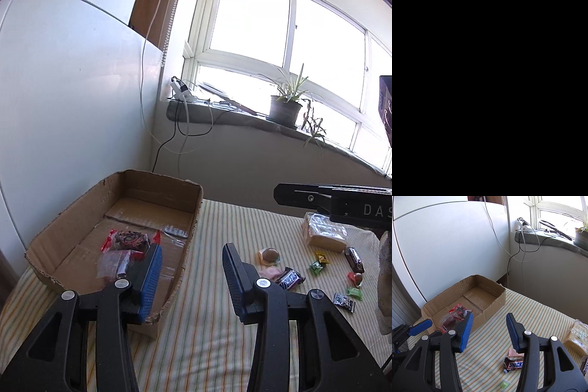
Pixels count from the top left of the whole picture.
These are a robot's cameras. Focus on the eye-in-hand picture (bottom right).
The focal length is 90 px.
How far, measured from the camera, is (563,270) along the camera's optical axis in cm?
41.5

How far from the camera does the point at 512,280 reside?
0.733 metres

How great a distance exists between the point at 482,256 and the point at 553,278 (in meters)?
0.453

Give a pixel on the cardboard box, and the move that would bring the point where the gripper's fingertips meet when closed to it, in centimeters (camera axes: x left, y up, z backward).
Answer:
(496, 304), offset (-1.8, 0.2, -13.5)

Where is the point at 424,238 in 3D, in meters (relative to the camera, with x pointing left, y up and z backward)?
(0.218, 0.183, -0.208)

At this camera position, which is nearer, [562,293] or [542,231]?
[562,293]

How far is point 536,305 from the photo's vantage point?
29.5 centimetres

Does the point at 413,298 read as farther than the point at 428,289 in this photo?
No

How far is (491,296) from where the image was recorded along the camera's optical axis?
0.353 meters

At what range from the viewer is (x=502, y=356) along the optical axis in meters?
0.194

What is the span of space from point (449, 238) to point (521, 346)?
0.379m

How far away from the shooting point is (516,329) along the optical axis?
0.085m

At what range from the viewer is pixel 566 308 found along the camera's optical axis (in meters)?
0.504

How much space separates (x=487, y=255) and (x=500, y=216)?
271 millimetres

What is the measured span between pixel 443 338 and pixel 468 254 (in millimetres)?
389

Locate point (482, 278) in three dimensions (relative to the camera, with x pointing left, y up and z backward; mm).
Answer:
(31, 60, -358)

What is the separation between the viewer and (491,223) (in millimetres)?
390

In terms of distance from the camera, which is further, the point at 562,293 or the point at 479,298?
the point at 562,293
